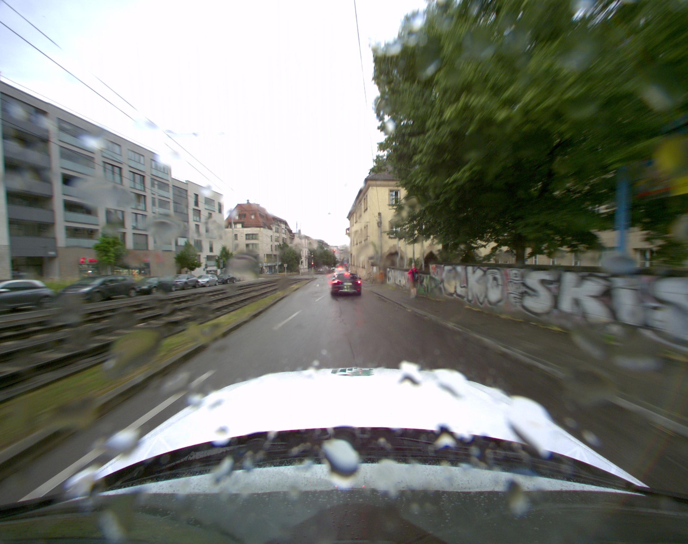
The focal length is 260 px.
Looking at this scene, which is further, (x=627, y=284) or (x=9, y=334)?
(x=9, y=334)

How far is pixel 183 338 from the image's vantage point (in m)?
5.62

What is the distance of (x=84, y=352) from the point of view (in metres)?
5.42

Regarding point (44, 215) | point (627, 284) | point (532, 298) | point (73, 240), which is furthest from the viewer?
point (73, 240)

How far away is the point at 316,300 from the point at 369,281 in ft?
65.1

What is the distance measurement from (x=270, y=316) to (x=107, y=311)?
7.21 metres

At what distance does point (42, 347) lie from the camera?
5.36 metres

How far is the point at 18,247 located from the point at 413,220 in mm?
37034

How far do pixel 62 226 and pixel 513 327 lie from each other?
4203 cm

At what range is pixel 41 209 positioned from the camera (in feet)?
90.4

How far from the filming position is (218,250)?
56119 millimetres

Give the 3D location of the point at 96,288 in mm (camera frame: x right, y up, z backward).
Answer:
(-15134, -1083, -15431)

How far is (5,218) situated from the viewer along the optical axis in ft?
78.2

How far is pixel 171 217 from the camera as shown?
43261 millimetres

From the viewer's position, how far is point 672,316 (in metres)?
3.90

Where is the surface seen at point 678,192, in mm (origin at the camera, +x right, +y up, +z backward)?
(6241, 1448, -4877)

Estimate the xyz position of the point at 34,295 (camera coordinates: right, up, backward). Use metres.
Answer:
(-15.07, -1.19, -12.33)

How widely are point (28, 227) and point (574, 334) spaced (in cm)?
4440

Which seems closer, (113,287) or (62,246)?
(113,287)

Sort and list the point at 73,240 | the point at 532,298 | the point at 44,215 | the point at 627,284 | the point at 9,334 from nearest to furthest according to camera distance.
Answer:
the point at 627,284
the point at 532,298
the point at 9,334
the point at 44,215
the point at 73,240

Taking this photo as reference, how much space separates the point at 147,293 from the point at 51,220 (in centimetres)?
1875

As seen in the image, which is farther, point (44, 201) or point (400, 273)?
point (44, 201)

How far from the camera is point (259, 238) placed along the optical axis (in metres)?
79.6
